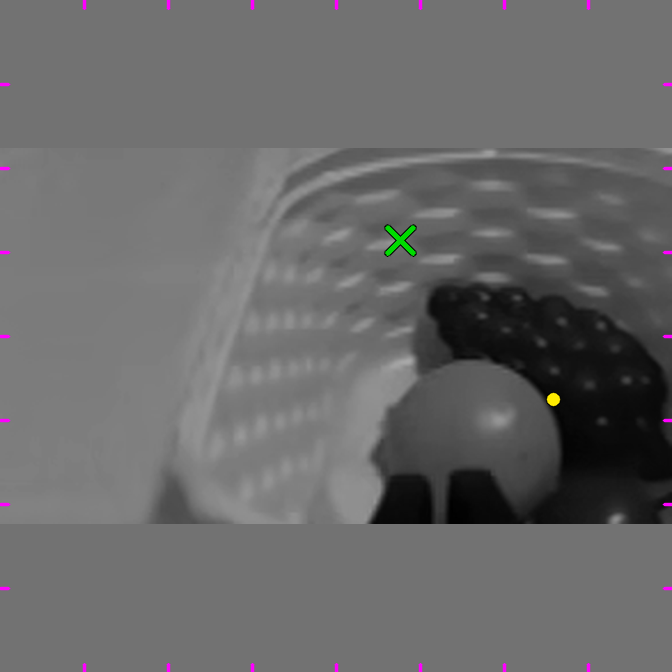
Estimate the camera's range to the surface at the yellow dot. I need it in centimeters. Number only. 33.7
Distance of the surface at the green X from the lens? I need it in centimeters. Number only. 40.1
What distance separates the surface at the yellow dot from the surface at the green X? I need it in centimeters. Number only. 10.8
